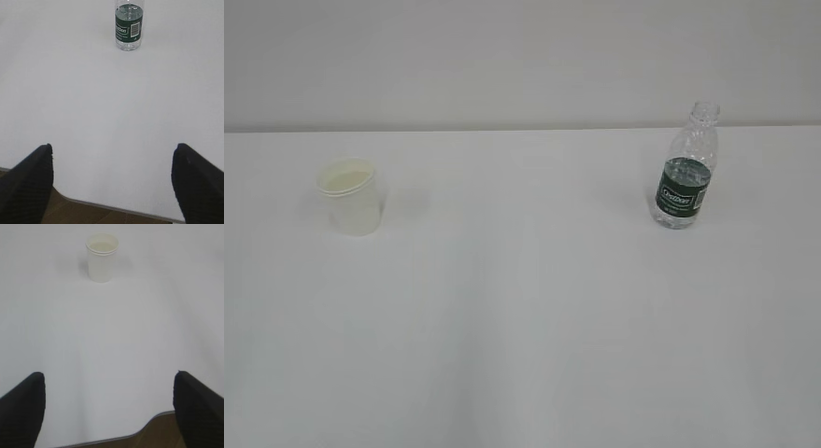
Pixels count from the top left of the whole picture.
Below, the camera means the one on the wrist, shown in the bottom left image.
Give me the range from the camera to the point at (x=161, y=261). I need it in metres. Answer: 0.600
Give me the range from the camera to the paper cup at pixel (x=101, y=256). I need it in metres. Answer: 0.465
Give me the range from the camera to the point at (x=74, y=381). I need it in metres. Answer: 0.376
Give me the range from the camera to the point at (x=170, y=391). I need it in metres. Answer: 0.383
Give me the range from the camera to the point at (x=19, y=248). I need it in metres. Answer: 0.574
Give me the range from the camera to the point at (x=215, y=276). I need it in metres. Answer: 0.583
